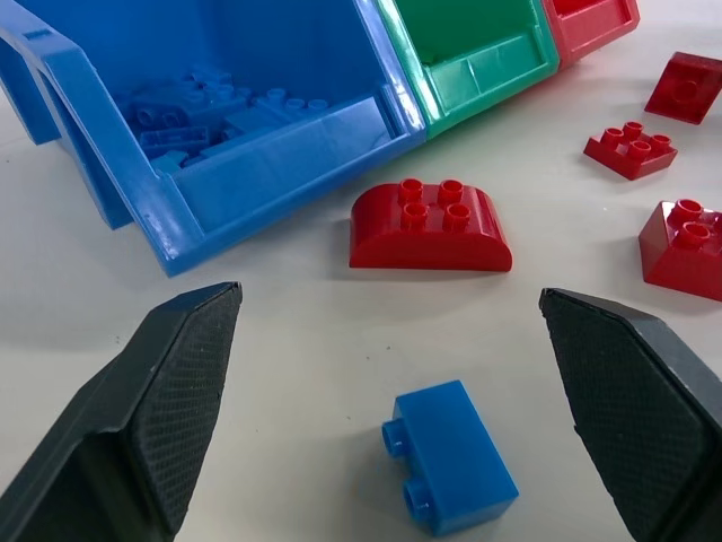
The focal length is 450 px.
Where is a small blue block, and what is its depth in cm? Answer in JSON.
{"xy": [459, 488], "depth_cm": 10.1}
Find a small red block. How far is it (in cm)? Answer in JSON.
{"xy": [688, 89], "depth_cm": 26.3}
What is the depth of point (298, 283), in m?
0.167
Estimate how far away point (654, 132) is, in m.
0.259
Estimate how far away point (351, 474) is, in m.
0.116
